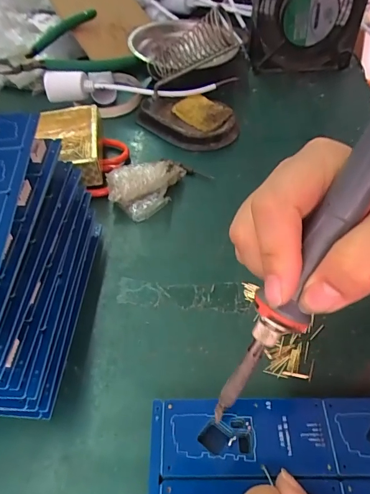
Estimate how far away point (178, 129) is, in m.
0.385
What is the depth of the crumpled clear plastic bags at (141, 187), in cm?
33.0
